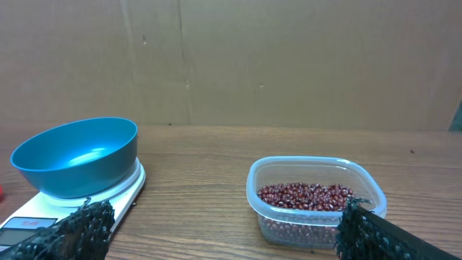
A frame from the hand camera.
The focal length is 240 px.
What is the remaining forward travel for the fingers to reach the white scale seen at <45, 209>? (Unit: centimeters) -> 18.1 cm or so.
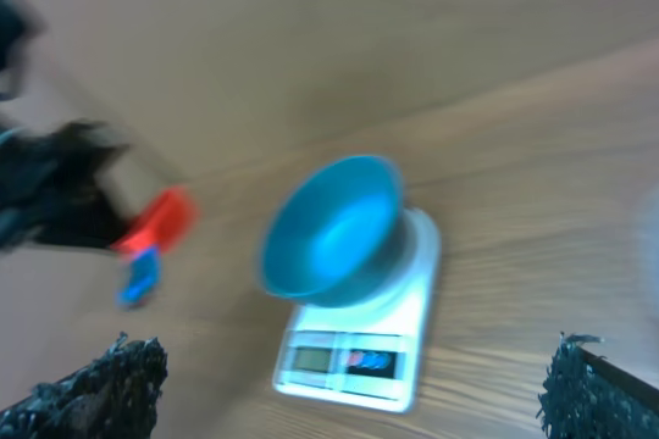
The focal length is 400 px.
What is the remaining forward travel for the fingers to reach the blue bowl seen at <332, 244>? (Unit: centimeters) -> 33.3 cm or so.
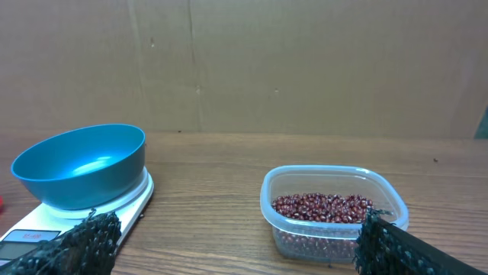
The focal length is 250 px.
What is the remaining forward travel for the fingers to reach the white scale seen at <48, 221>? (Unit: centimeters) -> 18.1 cm or so.
